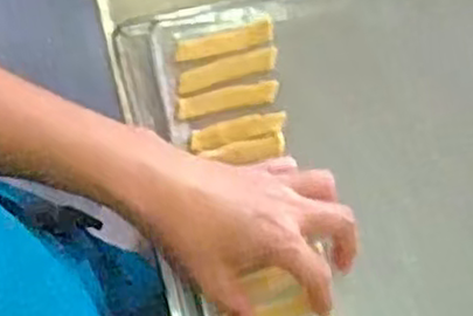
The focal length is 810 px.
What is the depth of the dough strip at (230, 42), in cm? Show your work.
Edges: (175, 56), (273, 28)
Actual span ≈ 7.0 cm
Span in pixels = √((273 - 175)² + (56 - 28)²) = 102 px
Depth = focal length · actual span / span in pixels = 810 · 7.0 / 102 = 55.6 cm
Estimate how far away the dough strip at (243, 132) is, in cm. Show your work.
Edges: (189, 142), (286, 118)
Actual span ≈ 6.7 cm
Span in pixels = √((286 - 189)² + (142 - 118)²) = 100 px
Depth = focal length · actual span / span in pixels = 810 · 6.7 / 100 = 54.3 cm
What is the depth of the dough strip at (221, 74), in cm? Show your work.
Edges: (177, 84), (277, 55)
Actual span ≈ 7.1 cm
Span in pixels = √((277 - 177)² + (84 - 55)²) = 104 px
Depth = focal length · actual span / span in pixels = 810 · 7.1 / 104 = 55.3 cm
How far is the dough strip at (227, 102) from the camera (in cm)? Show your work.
Edges: (177, 109), (278, 89)
Actual span ≈ 7.0 cm
Span in pixels = √((278 - 177)² + (109 - 89)²) = 103 px
Depth = focal length · actual span / span in pixels = 810 · 7.0 / 103 = 55.0 cm
